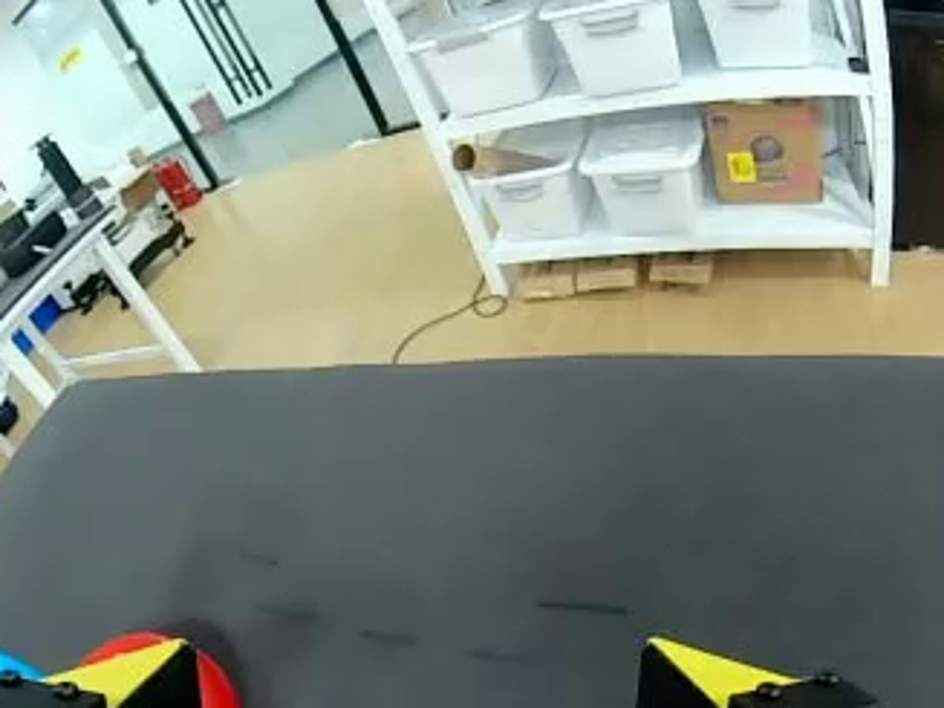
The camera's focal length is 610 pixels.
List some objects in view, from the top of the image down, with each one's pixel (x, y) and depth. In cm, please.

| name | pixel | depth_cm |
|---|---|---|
| white metal shelf | [702, 79] | 105.6 |
| brown cardboard box | [757, 151] | 122.5 |
| white plastic storage bin | [642, 171] | 126.5 |
| white plastic storage bin | [529, 203] | 146.1 |
| white metal shelf | [841, 218] | 121.0 |

